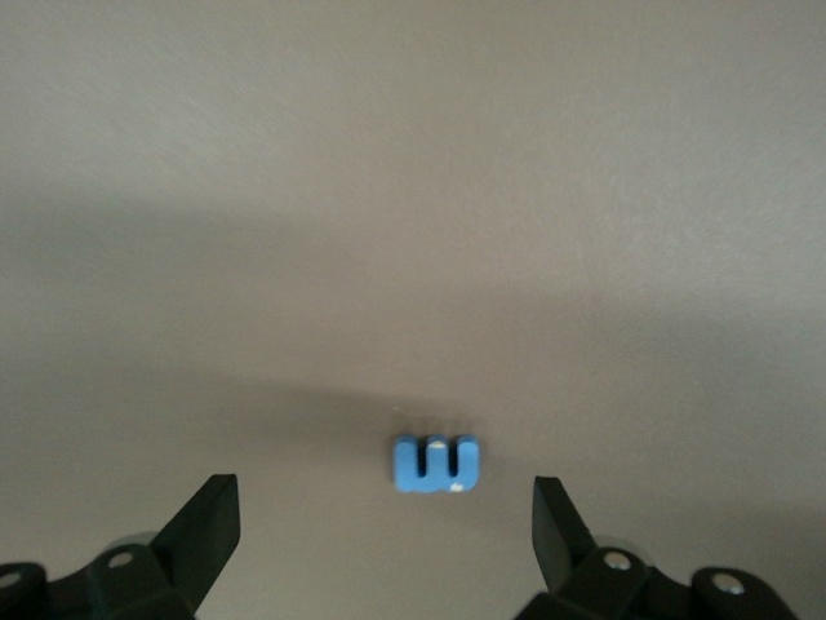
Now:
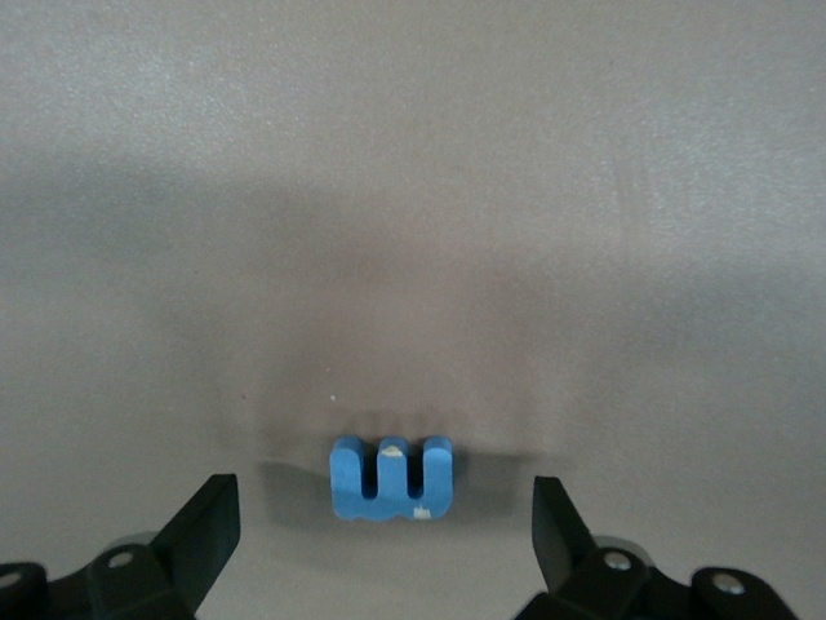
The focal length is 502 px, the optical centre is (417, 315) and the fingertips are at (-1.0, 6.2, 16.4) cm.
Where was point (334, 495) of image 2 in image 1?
[396, 475]
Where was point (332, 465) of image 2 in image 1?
[395, 454]
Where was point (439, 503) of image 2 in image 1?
[468, 481]
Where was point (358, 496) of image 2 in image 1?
[413, 475]
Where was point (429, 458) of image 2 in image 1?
[461, 449]
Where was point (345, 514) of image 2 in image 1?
[402, 488]
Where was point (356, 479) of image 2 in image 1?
[412, 464]
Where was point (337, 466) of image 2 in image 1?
[399, 455]
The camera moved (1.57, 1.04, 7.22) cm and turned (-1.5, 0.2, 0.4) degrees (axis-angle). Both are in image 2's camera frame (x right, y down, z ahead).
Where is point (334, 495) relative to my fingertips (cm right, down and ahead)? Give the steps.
Match in image 1: (396, 475)
Lens distortion: small
With the camera's turn undone = (396, 475) rotated by (1.5, -0.2, -0.4) degrees = (395, 461)
Parallax in x = 395 − 334 = 61 px
Pixels from centre = 395 − 417 = -22 px
Depth = (focal length × move right − pixels from centre × move ahead) / parallax = (502 × 1.57 − (-22) × 7.22) / 61 = (788.14 − (-158.84)) / 61 = 946.98 / 61 = 15.5 cm
Right of the camera = (x − centre x) × depth / focal length = (334 − 417) × 15.5 / 502 = -2.6 cm
Down from the camera = (y − centre y) × depth / focal length = (495 − 315) × 15.5 / 502 = 5.6 cm
From the fingertips = (right, down, depth) − fingertips = (-2.6, 5.6, 15.5) − (-1.0, 6.2, 16.4) = (-1.6, -0.6, -0.9) cm
Would closing now pinch that exact spot? yes
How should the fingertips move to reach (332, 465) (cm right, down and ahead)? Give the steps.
Match in image 1: (395, 454)
Lens distortion: small
With the camera's turn undone = (395, 454) rotated by (1.5, -0.2, -0.4) degrees = (394, 440)
Parallax in x = 394 − 332 = 62 px
Pixels from centre = 394 − 417 = -23 px
Depth = (focal length × move right − pixels from centre × move ahead) / parallax = (502 × 1.57 − (-23) × 7.22) / 62 = (788.14 − (-166.06)) / 62 = 954.2 / 62 = 15.4 cm
Right of the camera = (x − centre x) × depth / focal length = (332 − 417) × 15.4 / 502 = -2.6 cm
Down from the camera = (y − centre y) × depth / focal length = (465 − 315) × 15.4 / 502 = 4.6 cm
From the fingertips = (right, down, depth) − fingertips = (-2.6, 4.6, 15.4) − (-1.0, 6.2, 16.4) = (-1.6, -1.6, -1.0) cm
Would closing now pinch that exact spot? maybe
